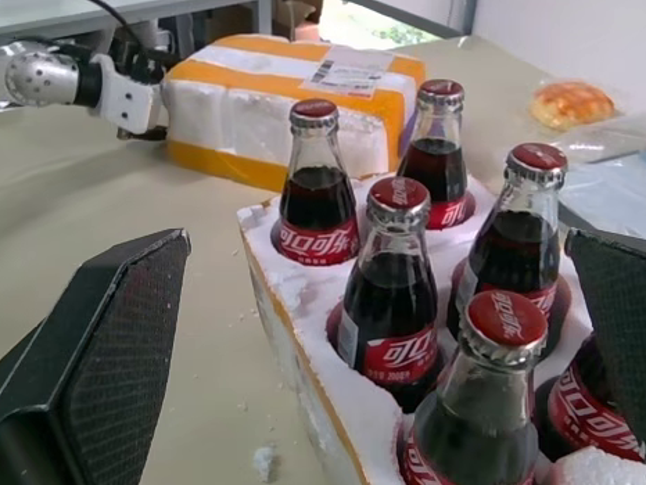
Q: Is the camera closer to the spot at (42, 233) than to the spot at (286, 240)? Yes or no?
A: no
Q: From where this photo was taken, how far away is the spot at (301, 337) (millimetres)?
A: 290 millimeters
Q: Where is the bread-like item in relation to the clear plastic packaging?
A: The golden-brown bread-like item is next to the clear plastic packaging, towards the back right of the table.
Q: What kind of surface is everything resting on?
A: A plain beige tabletop.
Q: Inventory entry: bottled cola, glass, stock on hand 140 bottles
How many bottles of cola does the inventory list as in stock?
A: The inventory lists 140 bottles of cola in stock.
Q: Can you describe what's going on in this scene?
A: Glass bottles of dark cola with red caps and red labels stand in the holes of a white foam holder on a table. Behind them are a white foam package wrapped in orange tape and part of a robotic device, with a golden-brown bread-like item off to the right. Two dark, textured gripper fingers reach in from the left and right edges.
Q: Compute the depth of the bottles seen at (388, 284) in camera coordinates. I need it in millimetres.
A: 259 millimeters
